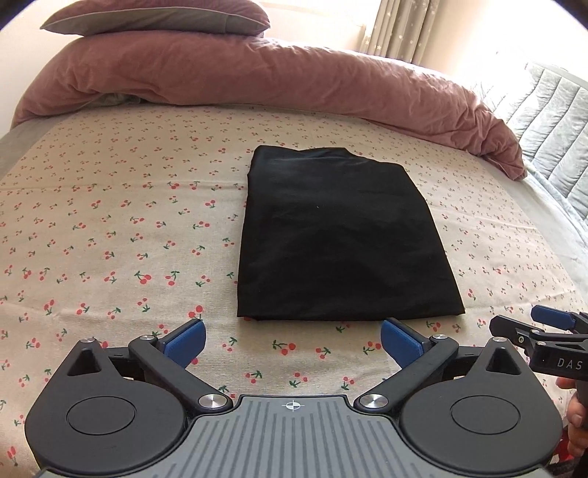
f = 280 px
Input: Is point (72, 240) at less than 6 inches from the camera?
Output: no
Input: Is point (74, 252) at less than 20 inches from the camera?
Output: yes
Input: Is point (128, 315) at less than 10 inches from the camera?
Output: yes
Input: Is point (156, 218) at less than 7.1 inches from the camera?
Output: no
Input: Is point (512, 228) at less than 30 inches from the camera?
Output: yes
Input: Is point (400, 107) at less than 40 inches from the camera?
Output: yes
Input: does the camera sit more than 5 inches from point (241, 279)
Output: yes
